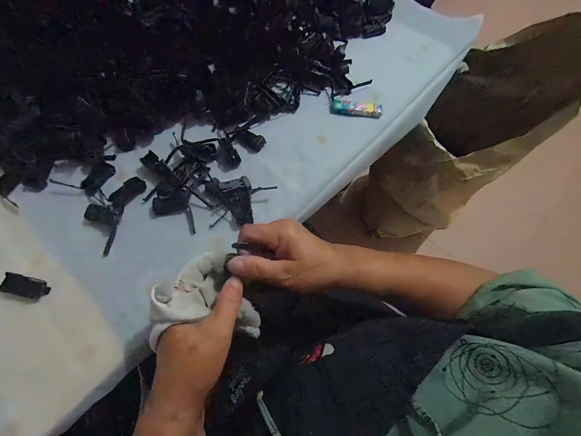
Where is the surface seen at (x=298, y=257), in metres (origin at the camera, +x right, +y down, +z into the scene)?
(0.007, 0.038, 0.236)

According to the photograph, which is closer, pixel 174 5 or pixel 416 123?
pixel 174 5

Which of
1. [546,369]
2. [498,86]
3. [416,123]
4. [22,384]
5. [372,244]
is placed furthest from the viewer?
[372,244]

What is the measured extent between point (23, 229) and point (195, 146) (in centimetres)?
23.2

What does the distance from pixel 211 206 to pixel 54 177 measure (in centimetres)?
21.8

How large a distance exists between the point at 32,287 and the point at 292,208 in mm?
319

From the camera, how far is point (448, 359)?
0.628 ft

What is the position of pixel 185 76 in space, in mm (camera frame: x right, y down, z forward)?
(-153, -206, 362)

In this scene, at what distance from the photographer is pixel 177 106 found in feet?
1.228

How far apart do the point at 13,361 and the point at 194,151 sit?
0.300 meters

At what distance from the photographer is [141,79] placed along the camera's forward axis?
1.143 ft

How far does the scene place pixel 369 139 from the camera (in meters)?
0.398

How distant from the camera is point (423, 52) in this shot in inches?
18.41

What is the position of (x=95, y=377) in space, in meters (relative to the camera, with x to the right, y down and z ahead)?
(-0.203, 0.166, 0.260)

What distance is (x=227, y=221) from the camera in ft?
1.086

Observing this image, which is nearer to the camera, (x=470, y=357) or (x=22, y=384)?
(x=470, y=357)

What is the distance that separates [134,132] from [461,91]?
762 mm

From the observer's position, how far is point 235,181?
1.090ft

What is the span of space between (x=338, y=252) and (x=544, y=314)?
0.568ft

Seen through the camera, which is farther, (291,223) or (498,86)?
(498,86)

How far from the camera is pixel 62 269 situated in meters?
0.296

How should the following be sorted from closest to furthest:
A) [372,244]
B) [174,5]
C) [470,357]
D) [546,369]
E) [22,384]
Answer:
[546,369]
[470,357]
[22,384]
[174,5]
[372,244]

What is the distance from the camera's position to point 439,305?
0.823 ft
